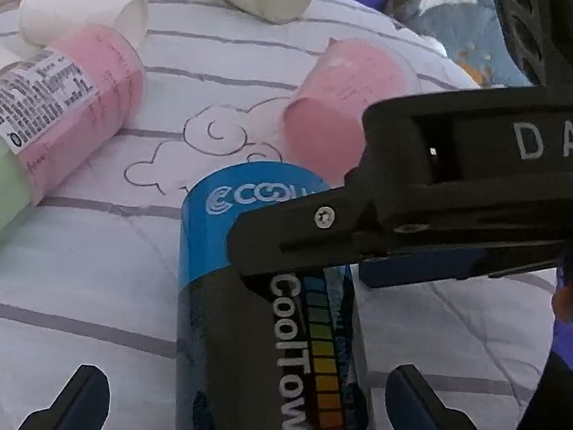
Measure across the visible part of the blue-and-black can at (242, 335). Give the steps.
True span: about 5.5 cm
Edge pixels: (178, 336), (359, 334)
Span in pixels = sqrt((359 - 178)^2 + (336 - 334)^2) = 181 px
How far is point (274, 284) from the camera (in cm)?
11.4
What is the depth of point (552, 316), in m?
0.19
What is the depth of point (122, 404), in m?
0.15
